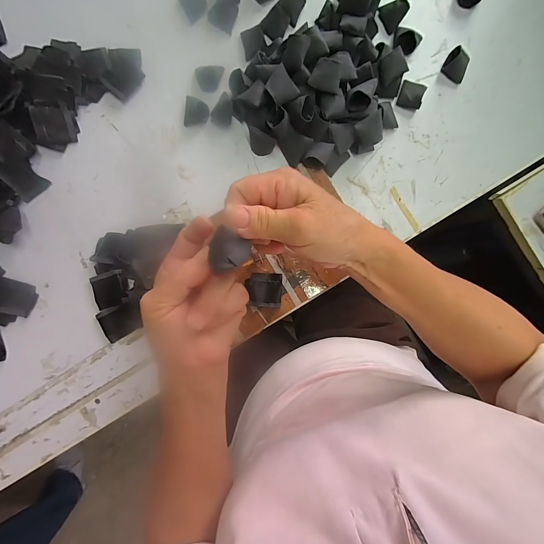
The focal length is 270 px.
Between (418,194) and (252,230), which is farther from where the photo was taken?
(418,194)

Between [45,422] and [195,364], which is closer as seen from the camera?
[195,364]

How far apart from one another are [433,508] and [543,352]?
0.15 meters

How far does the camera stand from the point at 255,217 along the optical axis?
0.591ft

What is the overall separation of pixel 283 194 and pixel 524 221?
0.45 metres

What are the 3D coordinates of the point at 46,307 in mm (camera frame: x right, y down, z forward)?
(-333, 53, 403)

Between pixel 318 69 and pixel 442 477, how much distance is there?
0.44m

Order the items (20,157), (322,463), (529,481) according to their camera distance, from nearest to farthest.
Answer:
1. (529,481)
2. (322,463)
3. (20,157)

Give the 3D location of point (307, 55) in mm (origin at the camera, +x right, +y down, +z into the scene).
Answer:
(46, -285, 360)

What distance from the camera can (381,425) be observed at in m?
0.23

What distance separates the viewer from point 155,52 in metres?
0.41

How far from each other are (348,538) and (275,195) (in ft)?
0.71

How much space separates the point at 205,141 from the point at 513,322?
0.43m

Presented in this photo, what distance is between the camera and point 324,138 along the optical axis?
393 mm

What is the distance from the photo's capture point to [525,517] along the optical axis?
0.14 meters

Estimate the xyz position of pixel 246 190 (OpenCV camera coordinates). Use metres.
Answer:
(-0.018, -0.057, 0.189)

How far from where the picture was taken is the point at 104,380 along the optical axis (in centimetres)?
40.0

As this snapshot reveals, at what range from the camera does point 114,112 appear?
16.26 inches

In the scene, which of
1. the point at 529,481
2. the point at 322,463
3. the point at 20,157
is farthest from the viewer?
the point at 20,157

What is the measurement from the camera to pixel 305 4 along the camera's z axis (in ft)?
1.37

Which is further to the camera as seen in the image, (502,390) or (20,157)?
(20,157)

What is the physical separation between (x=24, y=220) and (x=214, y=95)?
1.111 feet

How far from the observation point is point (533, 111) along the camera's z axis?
429 millimetres
